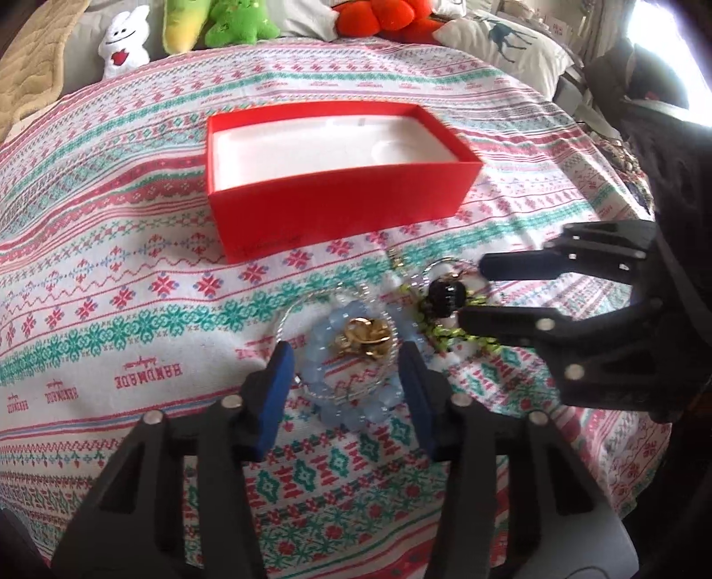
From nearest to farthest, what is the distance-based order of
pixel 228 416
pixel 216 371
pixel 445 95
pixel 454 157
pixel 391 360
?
1. pixel 228 416
2. pixel 216 371
3. pixel 391 360
4. pixel 454 157
5. pixel 445 95

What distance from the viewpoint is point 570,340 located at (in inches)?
3.14

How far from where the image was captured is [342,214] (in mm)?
161

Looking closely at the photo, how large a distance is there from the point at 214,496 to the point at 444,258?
183 mm

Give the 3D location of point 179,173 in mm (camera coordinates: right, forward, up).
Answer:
(-136, 183, 88)

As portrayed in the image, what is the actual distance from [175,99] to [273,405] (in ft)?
1.220

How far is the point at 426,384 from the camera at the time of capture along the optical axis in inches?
3.41

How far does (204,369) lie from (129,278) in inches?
2.98

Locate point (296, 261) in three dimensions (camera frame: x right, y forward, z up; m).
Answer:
(-0.030, 0.167, 0.012)

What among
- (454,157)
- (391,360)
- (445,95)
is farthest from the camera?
(445,95)

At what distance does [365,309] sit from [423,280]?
0.045 meters

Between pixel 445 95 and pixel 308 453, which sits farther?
pixel 445 95

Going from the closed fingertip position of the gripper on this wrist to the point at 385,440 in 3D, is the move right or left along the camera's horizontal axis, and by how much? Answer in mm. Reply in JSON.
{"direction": "right", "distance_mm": 20}

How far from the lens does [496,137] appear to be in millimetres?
319

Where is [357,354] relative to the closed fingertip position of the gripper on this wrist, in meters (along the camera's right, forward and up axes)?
(0.007, 0.011, -0.004)

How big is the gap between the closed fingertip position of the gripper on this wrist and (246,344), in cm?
5.2

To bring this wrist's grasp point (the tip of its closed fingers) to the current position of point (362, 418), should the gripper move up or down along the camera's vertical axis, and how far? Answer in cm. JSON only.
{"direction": "down", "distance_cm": 3.3}

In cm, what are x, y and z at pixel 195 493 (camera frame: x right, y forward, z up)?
(-6.9, 8.4, -9.7)

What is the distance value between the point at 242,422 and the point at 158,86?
418 mm

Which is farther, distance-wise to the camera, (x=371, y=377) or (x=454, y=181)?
(x=454, y=181)

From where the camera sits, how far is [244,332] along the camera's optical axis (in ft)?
0.457

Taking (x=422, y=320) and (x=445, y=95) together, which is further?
(x=445, y=95)

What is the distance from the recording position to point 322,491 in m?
0.098

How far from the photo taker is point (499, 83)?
0.352 meters

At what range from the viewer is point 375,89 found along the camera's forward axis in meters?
0.323

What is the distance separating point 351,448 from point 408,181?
150mm

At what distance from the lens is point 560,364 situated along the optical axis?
8.0 cm
